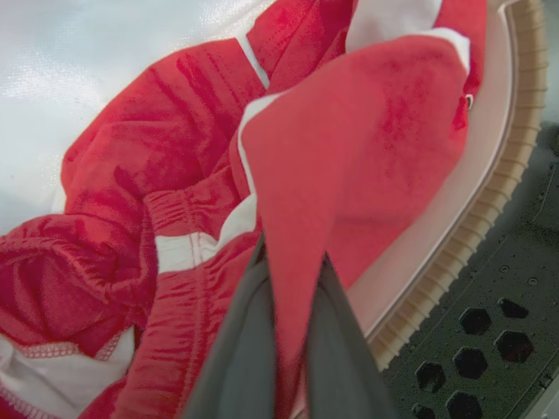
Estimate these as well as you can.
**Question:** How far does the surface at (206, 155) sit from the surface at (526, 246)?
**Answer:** 31.9 cm

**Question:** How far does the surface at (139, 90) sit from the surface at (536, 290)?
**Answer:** 33.7 cm

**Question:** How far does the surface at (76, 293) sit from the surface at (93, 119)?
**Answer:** 9.4 cm

